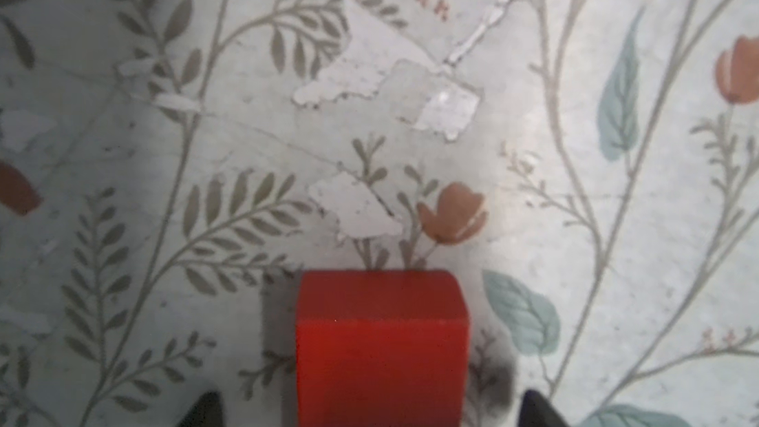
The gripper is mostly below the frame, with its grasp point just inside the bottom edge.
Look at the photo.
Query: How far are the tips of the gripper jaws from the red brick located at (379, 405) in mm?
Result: 16
